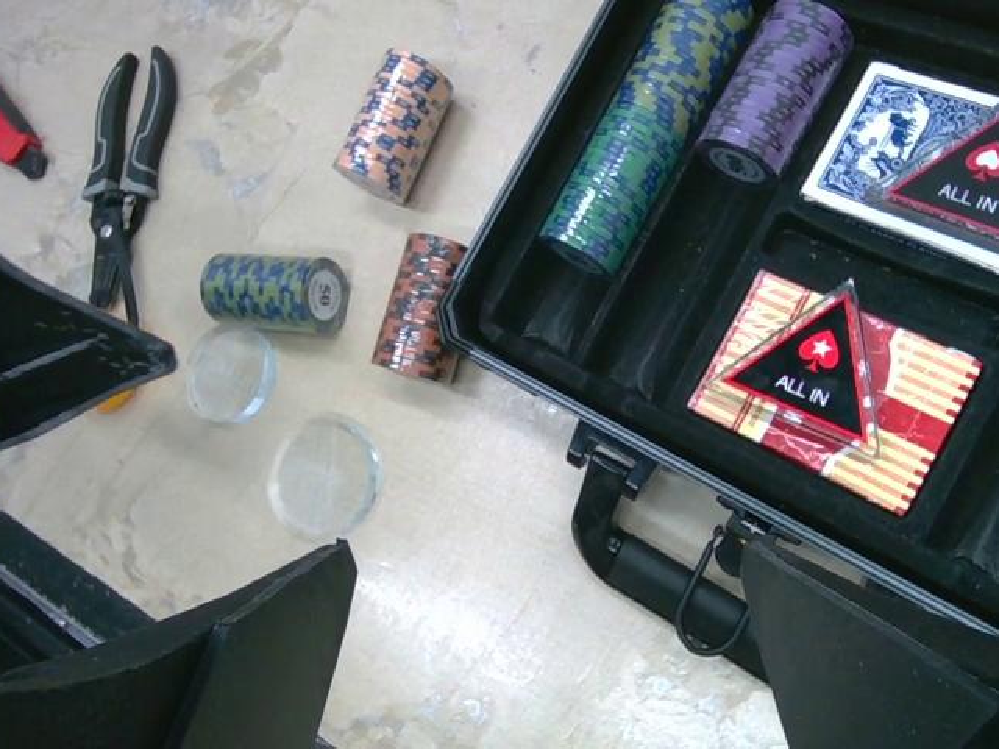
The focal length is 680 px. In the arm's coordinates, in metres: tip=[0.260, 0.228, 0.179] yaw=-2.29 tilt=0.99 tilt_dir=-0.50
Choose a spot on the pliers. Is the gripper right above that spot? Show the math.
Pliers: at (120, 188)
Spot straight below the gripper: (668, 541)
Gap right in the picture ≈ -0.341 m
Gap up in the picture ≈ 0.222 m
Picture right, in the arm's axes = (cos(yaw), sin(yaw)) = (cos(-2.29), sin(-2.29)) = (-0.659, -0.752)
Picture up, in the arm's axes = (-sin(yaw), cos(yaw)) = (0.752, -0.659)
Move = gap right × picture right + gap up × picture up = -0.341 × (-0.659, -0.752) + 0.222 × (0.752, -0.659) = (0.392, 0.110) m
Goal = tip + move = (0.260, 0.228) + (0.392, 0.110) = (0.652, 0.338) m
Distance to move = √(0.392² + 0.110²) = 0.407 m
Lined up (within 0.02 m)? 0.407 ≥ 0.02, so no
